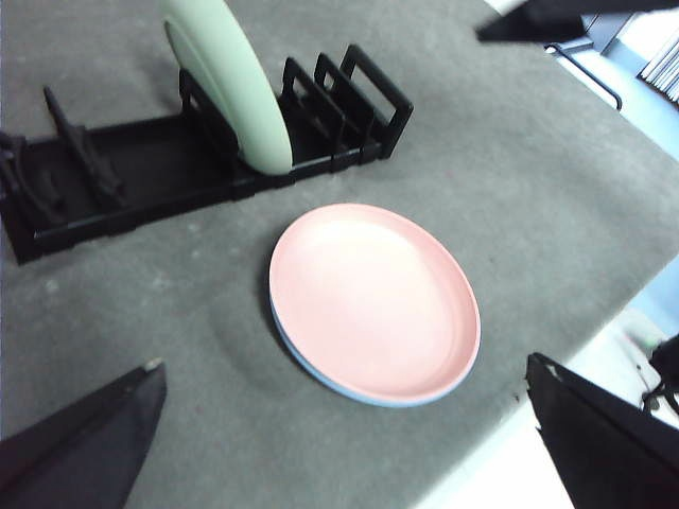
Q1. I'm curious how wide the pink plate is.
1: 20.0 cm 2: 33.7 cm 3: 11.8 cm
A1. 1: 20.0 cm

